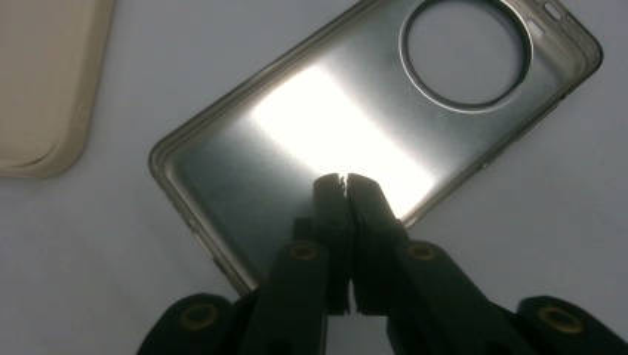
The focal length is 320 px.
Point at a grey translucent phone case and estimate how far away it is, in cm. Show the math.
Pixel: (338, 111)
Edges: (320, 31), (439, 200)
Size in pixels = √((439 − 320)² + (200 − 31)²) = 207 px
Real size ≈ 8.6 cm
Distance from the camera = focal length × real size ÷ size in pixels = 320 × 8.6 ÷ 207 = 13.3 cm
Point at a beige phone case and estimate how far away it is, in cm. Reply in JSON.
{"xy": [54, 31], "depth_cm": 13.0}
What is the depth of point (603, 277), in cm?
12.6
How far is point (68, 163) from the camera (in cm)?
12.0
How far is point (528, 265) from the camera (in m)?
0.125
